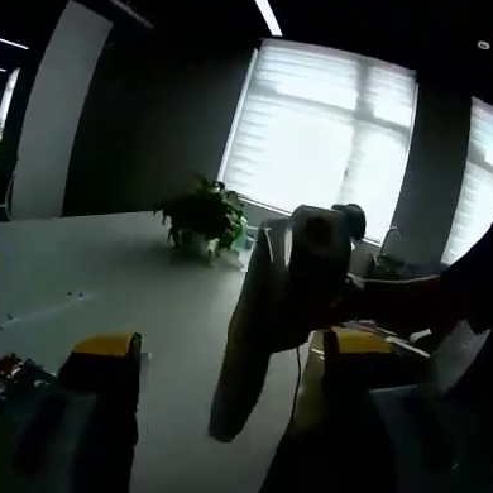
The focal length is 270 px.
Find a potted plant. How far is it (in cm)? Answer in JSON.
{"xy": [206, 216], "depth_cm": 111.8}
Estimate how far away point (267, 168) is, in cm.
263.8
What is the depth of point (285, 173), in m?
2.58
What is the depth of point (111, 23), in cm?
237.7
